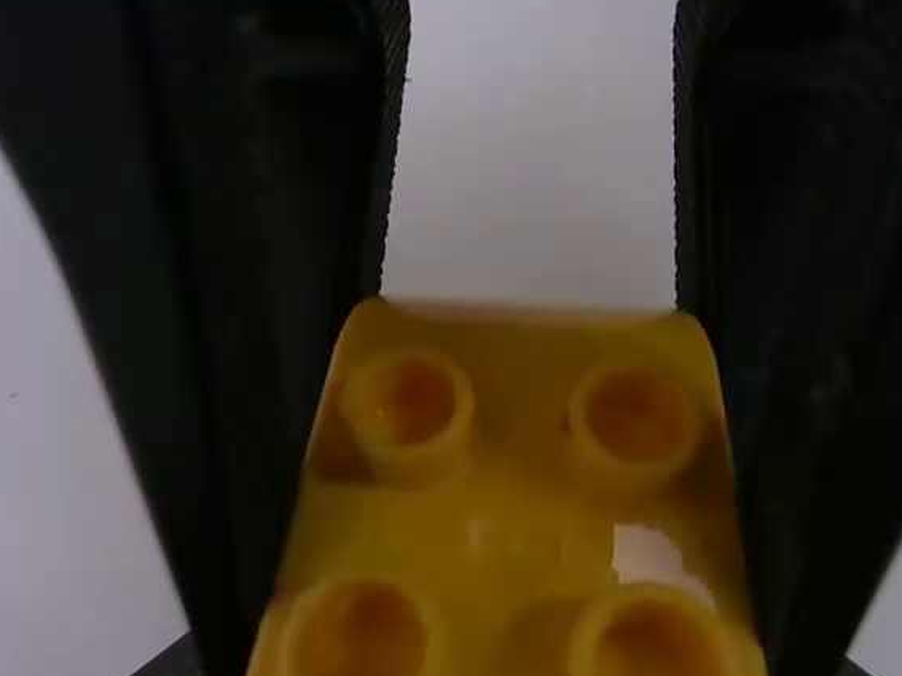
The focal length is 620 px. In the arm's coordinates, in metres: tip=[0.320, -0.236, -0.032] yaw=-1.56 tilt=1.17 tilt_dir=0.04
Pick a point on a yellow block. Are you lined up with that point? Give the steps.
Yellow block: at (507, 518)
Going straight down, the gripper lands at: (494, 598)
Gap right in the image: about 0.004 m
Gap up in the image: about -0.008 m (as if seen from straight overhead; perspective puts the point's pixel above the landing spot)
Image right, in the arm's axes = (cos(yaw), sin(yaw)) = (cos(-1.56), sin(-1.56)) = (0.011, -1.000)
Image up, in the arm's axes = (-sin(yaw), cos(yaw)) = (1.000, 0.011)
Move = gap right * image right + gap up * image up = 0.004 * (0.011, -1.000) + (-0.008) * (1.000, 0.011) = (-0.008, -0.004) m
Target = tip + move = (0.320, -0.236) + (-0.008, -0.004) = (0.312, -0.240) m
Length of the move = sqrt((-0.008)^2 + (-0.004)^2) = 0.009 m
Lined up (within 0.02 m)? 0.009 < 0.02, so yes
